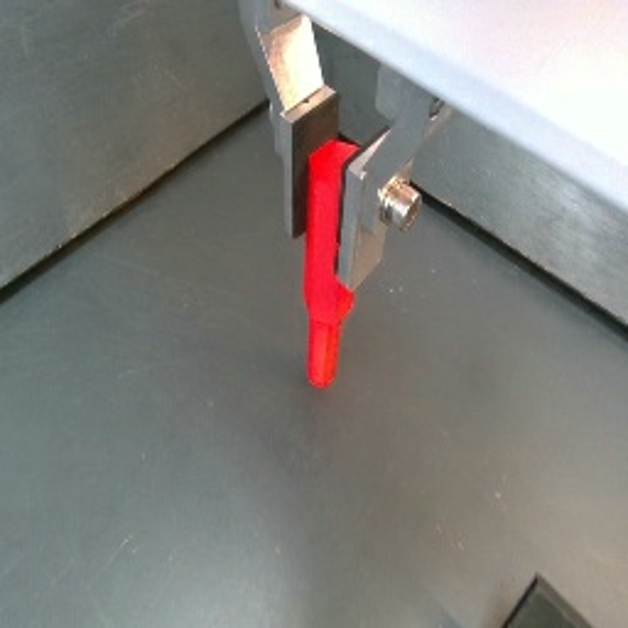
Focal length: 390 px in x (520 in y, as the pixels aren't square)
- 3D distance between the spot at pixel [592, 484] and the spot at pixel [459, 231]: 13.4 cm
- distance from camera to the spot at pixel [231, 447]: 18.6 cm
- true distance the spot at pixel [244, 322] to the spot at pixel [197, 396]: 4.2 cm
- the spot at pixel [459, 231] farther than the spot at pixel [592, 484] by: 8.0 cm
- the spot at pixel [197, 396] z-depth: 19.8 cm
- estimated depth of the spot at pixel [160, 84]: 27.0 cm
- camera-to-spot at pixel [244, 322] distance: 22.1 cm
